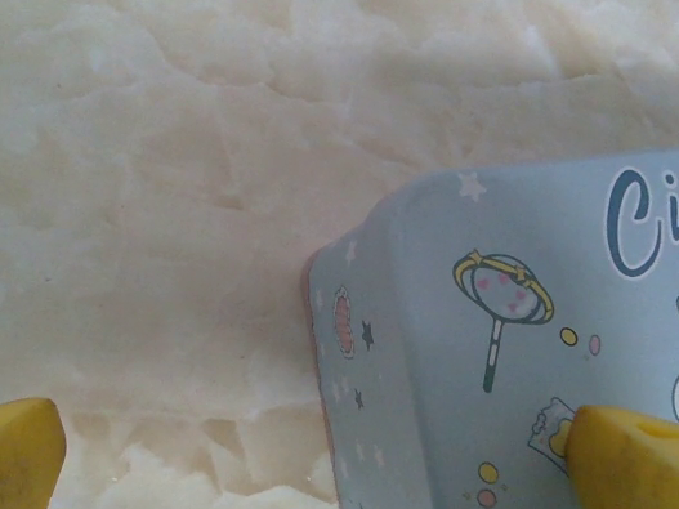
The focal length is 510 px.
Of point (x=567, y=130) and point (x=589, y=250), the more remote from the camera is point (x=567, y=130).
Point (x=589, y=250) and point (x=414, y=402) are 4.9 centimeters apart.
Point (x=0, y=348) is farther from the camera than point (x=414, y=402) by 4.4 centimeters.
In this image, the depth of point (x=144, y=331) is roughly 14.6 centimeters.
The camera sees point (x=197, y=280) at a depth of 15.3 centimeters.
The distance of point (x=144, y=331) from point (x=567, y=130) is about 17.7 centimeters.
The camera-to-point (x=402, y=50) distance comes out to 19.0 centimeters.
